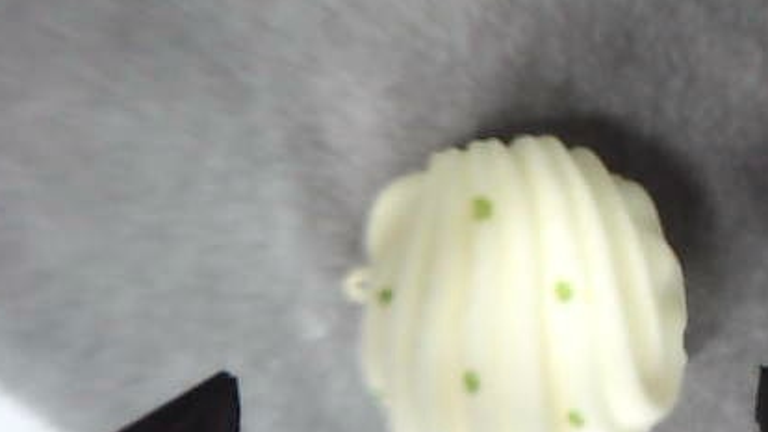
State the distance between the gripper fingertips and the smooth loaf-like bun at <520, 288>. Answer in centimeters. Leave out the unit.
1.8
